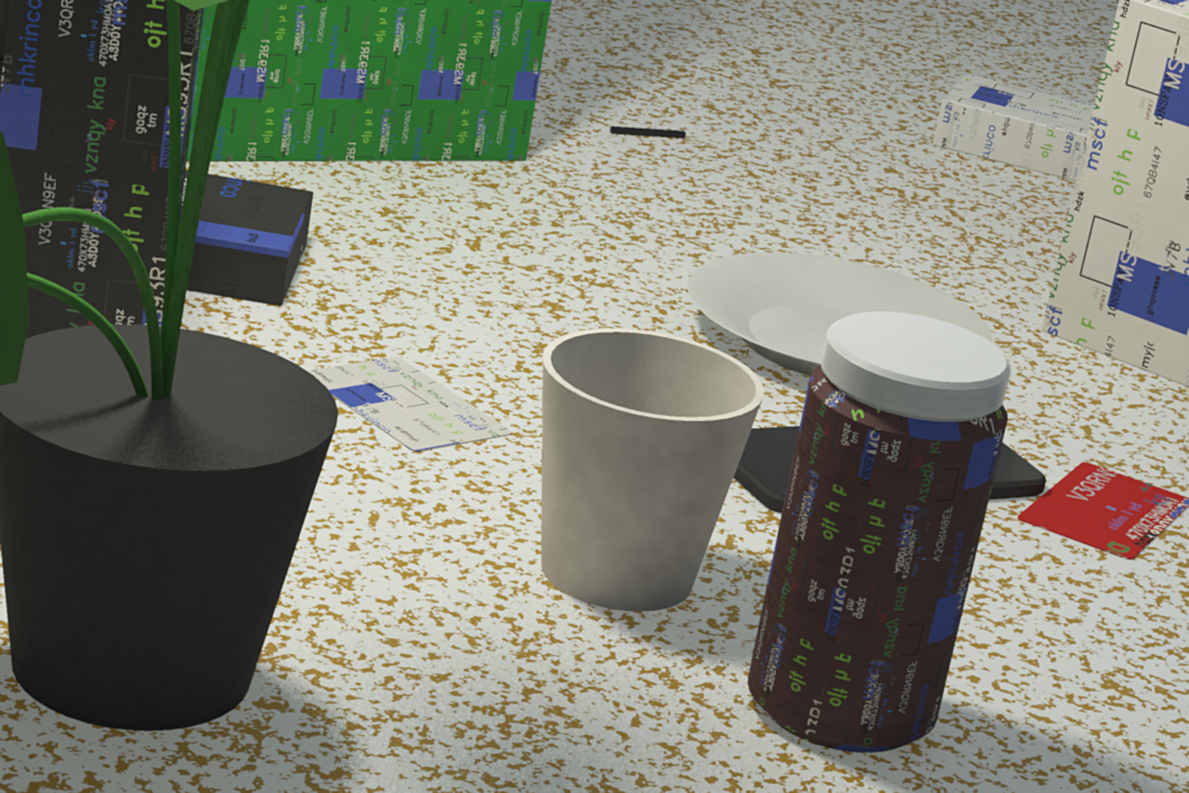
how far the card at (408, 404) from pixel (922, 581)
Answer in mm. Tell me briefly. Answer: About 326 mm apart.
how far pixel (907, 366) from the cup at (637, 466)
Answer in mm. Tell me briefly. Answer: About 134 mm apart.
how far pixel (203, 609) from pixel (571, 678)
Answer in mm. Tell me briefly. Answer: About 164 mm apart.
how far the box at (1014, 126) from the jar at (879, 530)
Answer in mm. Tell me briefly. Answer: About 768 mm apart.
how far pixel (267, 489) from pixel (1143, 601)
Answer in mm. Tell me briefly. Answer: About 429 mm apart.
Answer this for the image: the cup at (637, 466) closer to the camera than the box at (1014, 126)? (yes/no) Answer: Yes
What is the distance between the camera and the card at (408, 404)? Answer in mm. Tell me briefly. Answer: Roughly 1308 mm.
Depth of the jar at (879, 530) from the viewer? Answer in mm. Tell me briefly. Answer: About 1046 mm from the camera.
